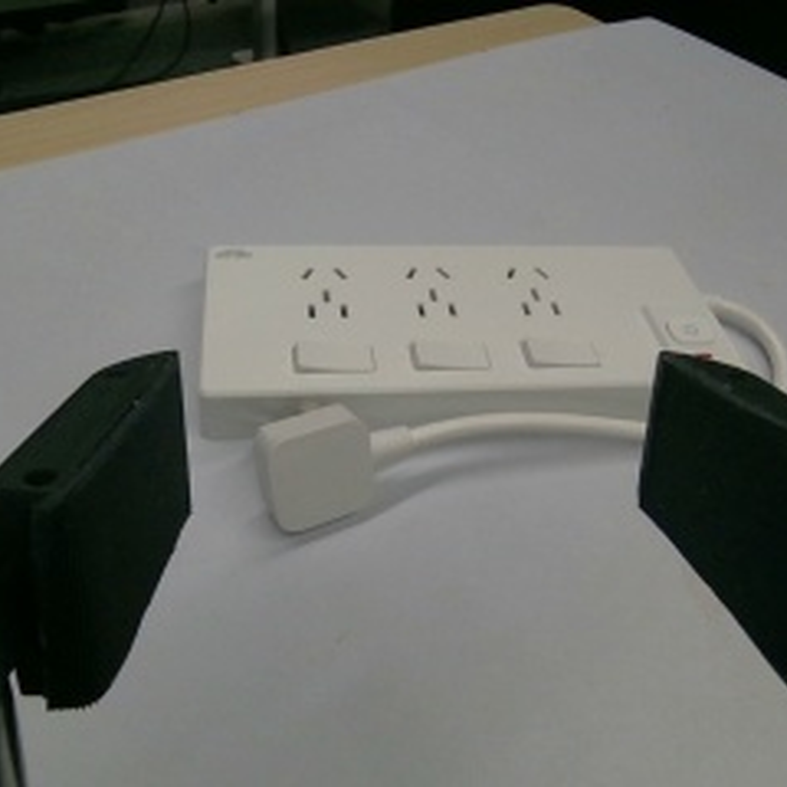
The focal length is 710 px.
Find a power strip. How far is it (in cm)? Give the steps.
Position in the image: (421, 336)
Edges: (204, 342), (729, 342)
Size in the image = 729 - 204 = 525 px
Physical size ≈ 20.7 cm
Distance = focal length × physical size / size in the image = 710 × 20.7 / 525 = 28.0 cm
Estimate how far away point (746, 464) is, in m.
0.084
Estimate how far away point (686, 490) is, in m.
0.093
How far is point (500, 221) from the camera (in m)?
0.372
